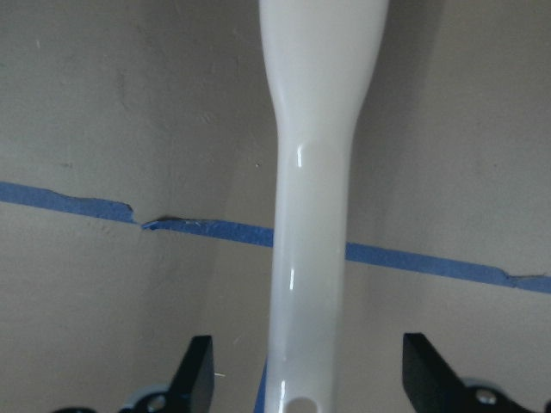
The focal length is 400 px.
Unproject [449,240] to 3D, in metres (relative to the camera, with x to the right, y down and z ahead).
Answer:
(0.085, 0.018, 0.200)

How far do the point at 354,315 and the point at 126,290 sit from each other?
0.121 meters

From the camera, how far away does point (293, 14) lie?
11.4 centimetres

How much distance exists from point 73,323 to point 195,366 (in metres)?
0.124

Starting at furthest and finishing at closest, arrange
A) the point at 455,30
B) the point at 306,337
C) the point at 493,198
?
the point at 493,198, the point at 455,30, the point at 306,337

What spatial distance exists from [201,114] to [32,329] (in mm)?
152

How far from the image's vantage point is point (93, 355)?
222 millimetres

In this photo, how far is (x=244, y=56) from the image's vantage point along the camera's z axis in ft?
0.548

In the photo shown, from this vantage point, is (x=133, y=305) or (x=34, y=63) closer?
(x=34, y=63)

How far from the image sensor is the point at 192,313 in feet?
0.699

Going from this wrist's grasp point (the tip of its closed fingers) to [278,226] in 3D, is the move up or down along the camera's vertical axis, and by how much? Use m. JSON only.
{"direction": "up", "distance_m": 0.052}

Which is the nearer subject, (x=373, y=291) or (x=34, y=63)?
(x=34, y=63)

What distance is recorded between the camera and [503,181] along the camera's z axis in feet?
0.620

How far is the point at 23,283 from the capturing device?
0.205 meters

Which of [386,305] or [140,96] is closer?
[140,96]

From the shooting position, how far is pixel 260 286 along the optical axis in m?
0.208

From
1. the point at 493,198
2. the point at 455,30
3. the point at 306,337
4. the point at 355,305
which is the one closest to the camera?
the point at 306,337

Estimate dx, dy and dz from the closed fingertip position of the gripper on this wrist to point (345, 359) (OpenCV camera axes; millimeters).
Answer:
(26, 28, 66)

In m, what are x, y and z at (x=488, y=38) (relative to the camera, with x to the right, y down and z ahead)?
(0.087, -0.069, 0.165)

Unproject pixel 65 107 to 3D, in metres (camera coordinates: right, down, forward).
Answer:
(-0.094, -0.042, 0.174)

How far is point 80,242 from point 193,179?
0.219ft

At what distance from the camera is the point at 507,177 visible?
0.188 m

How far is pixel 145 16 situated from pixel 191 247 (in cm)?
10.5

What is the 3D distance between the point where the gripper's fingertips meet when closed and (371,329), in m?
0.071

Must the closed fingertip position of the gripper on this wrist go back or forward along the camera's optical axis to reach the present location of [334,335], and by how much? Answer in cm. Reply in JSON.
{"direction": "back", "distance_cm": 3.0}

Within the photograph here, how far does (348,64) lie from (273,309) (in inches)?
3.17

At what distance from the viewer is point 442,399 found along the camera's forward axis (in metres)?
0.117
